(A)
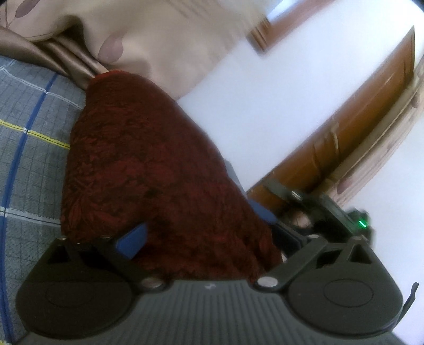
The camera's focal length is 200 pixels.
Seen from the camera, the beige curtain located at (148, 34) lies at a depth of twelve inches.
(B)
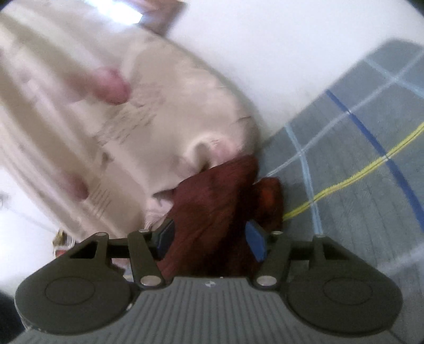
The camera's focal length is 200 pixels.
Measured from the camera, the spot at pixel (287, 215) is nine inches away.
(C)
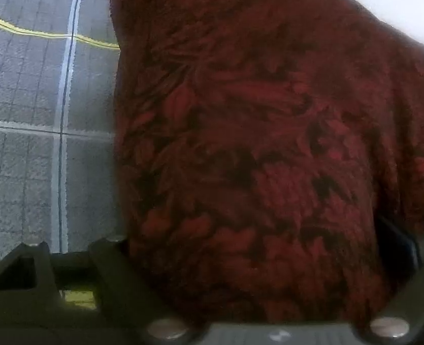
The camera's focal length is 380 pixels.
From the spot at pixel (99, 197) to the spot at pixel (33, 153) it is two inches.
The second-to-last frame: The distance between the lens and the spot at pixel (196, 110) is fifteen inches.
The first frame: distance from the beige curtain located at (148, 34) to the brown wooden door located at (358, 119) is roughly forty-three inches
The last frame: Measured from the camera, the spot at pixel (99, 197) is nine inches away.
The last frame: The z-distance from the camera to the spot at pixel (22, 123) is nine inches.
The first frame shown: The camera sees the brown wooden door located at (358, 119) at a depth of thirty-four inches.
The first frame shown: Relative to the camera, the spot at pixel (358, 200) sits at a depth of forty-six inches.
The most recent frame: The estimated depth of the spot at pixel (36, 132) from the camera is nine inches.
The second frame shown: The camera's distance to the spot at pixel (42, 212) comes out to fifty-one inches.
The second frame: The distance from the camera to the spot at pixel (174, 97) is fifteen inches.
